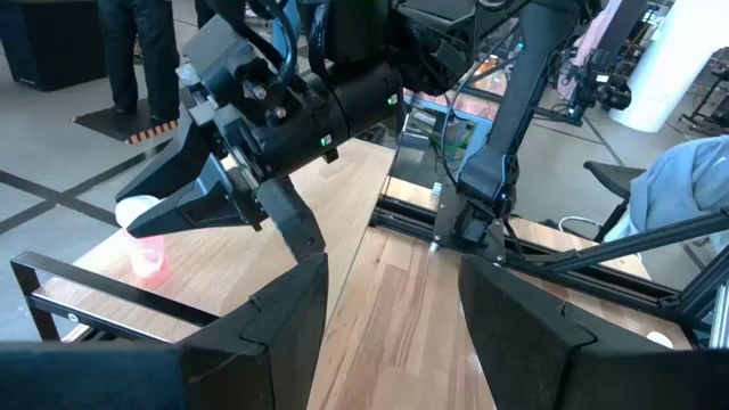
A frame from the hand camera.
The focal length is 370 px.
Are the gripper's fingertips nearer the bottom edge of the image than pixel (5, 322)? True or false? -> False
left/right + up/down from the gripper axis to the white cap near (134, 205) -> 16.8 cm to the left, 2.8 cm down
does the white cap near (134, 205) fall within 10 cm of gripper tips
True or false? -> False
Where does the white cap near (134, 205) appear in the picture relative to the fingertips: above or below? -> Above
